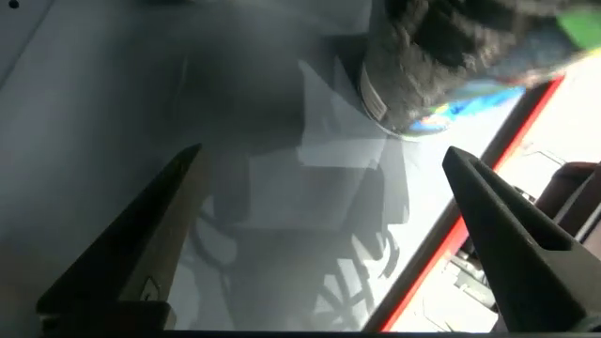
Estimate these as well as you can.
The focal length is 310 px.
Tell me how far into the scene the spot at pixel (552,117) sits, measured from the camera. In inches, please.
6.8 inches

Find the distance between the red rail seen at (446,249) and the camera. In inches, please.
6.8 inches

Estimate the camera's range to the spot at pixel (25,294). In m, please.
0.200 metres

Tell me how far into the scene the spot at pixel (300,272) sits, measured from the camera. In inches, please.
7.1 inches

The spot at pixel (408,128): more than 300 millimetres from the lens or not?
no

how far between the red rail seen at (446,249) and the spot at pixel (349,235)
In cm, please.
5.4 centimetres

